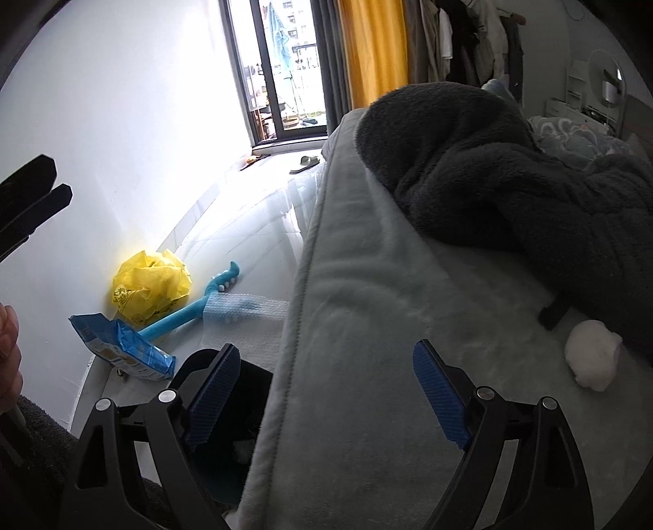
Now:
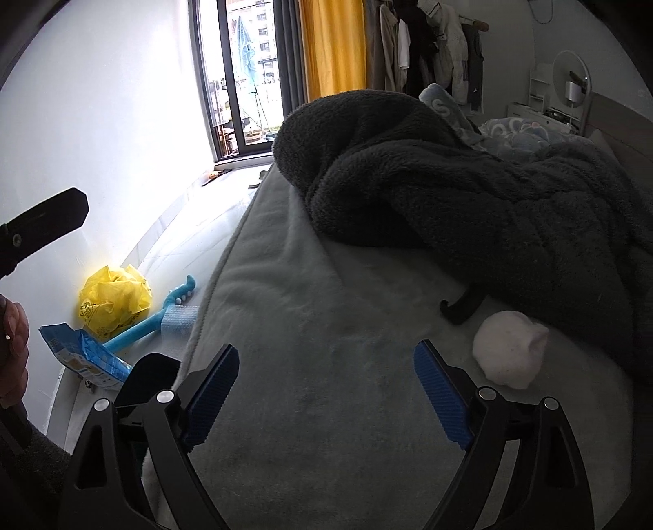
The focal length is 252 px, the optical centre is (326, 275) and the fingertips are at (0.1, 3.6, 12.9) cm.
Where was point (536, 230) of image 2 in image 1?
[610, 245]
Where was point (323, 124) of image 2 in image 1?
[421, 114]
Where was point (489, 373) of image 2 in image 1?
[580, 377]
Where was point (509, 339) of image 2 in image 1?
[598, 346]
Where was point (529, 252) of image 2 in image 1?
[607, 266]
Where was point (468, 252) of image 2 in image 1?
[563, 262]
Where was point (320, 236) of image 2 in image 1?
[419, 232]
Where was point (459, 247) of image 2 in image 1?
[557, 257]
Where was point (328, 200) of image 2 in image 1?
[438, 196]
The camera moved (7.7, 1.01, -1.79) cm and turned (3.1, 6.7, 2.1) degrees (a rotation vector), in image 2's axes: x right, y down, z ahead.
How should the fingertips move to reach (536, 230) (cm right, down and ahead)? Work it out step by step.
Same point in image 1: (610, 245)
Lens distortion: too large to triangulate
Depth by eye ≈ 19.1 cm
Right of the camera ≈ 21.9 cm
Down from the camera ≈ -4.6 cm
Offset = (right, down, depth) − fingertips = (21.9, -4.6, 19.1) − (0.1, 3.6, 12.9) = (21.8, -8.2, 6.2) cm
Between the fingers? no
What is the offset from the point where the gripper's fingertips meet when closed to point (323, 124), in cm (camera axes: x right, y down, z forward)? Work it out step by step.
Same point in image 1: (421, 114)
Lens distortion: too large to triangulate
Depth by eye ≈ 26.6 cm
Right of the camera ≈ -0.4 cm
Down from the camera ≈ -18.3 cm
Offset = (right, down, depth) − fingertips = (-0.4, -18.3, 26.6) − (0.1, 3.6, 12.9) = (-0.5, -21.9, 13.7) cm
Between the fingers? no
